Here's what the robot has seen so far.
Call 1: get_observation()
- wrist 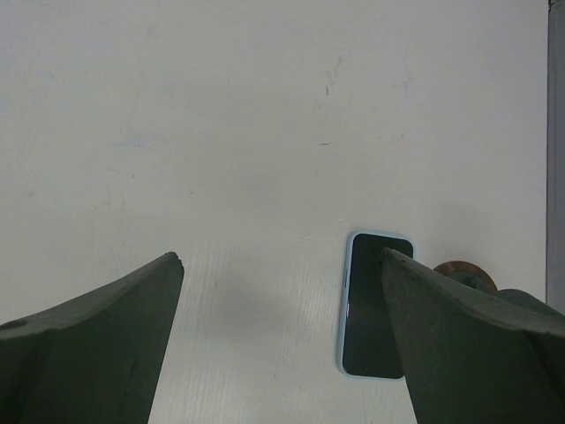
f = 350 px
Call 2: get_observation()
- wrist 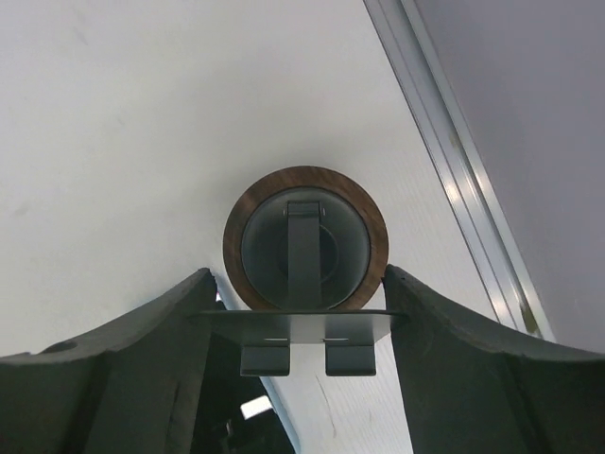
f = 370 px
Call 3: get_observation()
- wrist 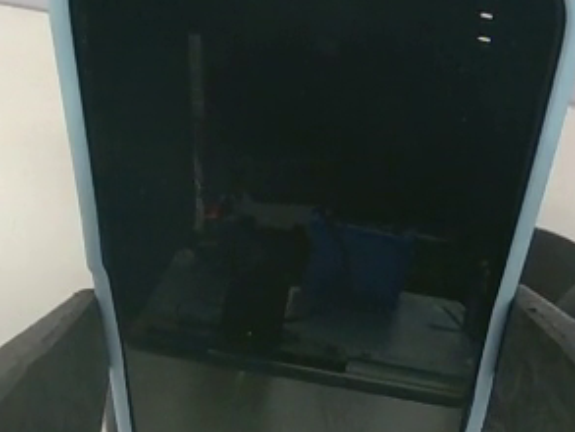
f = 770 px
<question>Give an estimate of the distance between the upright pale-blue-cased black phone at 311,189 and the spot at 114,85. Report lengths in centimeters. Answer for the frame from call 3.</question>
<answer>3.4 cm.</answer>
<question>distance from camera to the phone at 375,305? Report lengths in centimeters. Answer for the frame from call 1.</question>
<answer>35.5 cm.</answer>
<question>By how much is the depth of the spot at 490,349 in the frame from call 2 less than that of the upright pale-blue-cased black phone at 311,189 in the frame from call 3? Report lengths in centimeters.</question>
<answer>5.2 cm.</answer>
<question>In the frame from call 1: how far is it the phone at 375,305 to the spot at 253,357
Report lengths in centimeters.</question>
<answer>13.5 cm.</answer>
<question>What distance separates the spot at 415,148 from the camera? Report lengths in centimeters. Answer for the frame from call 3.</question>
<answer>11.5 cm.</answer>
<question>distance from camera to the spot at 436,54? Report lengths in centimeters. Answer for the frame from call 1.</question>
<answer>43.3 cm.</answer>
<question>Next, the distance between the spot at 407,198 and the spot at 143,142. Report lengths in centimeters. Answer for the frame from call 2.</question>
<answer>19.1 cm.</answer>
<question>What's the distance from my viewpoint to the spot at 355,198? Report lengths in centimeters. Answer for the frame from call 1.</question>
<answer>38.6 cm.</answer>
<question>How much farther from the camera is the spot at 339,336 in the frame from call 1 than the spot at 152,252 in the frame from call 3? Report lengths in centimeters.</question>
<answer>22.7 cm.</answer>
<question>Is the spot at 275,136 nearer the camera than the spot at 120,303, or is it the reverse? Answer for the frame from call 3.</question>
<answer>The spot at 275,136.</answer>
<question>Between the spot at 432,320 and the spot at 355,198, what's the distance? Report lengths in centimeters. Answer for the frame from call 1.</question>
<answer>29.5 cm.</answer>
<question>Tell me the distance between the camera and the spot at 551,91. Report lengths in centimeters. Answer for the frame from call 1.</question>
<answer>44.7 cm.</answer>
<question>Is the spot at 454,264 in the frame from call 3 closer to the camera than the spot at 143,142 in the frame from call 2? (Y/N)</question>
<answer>Y.</answer>
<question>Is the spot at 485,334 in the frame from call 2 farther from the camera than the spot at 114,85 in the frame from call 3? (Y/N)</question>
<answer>N.</answer>
